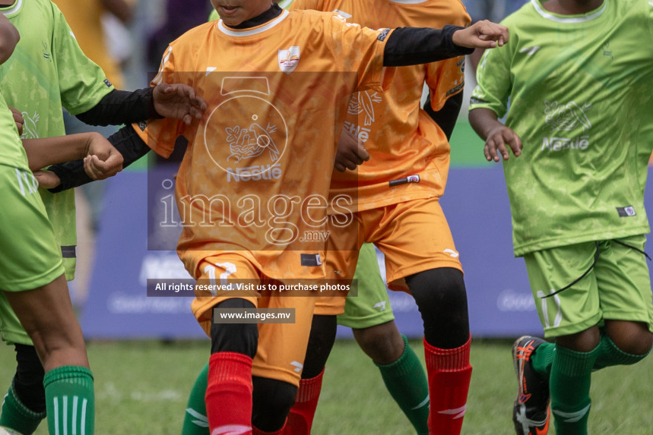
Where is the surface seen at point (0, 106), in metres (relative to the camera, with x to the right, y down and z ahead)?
(-0.85, -0.29, 7.46)

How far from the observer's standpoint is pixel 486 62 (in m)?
9.33

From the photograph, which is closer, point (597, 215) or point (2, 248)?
point (2, 248)

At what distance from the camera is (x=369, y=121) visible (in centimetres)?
881

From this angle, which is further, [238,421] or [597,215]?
[597,215]

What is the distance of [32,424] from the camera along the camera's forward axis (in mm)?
8758

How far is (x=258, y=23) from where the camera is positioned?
310 inches

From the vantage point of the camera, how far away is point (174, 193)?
898 centimetres

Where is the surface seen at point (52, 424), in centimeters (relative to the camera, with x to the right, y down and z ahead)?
(-68, 52, 713)

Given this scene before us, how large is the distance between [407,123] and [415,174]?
0.55ft

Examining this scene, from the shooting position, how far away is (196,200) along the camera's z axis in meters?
7.85

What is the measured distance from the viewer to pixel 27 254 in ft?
23.4

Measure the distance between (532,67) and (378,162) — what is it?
2.30ft

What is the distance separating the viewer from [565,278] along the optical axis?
29.5ft

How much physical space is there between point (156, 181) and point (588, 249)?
798cm

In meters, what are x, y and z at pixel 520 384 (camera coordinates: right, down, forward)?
(0.66, 0.57, 9.71)

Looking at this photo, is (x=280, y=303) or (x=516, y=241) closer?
(x=280, y=303)

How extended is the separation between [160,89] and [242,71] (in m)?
0.23

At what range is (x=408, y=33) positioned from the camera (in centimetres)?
772

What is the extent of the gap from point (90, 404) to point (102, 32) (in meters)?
9.02

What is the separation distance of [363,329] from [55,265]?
2.24m
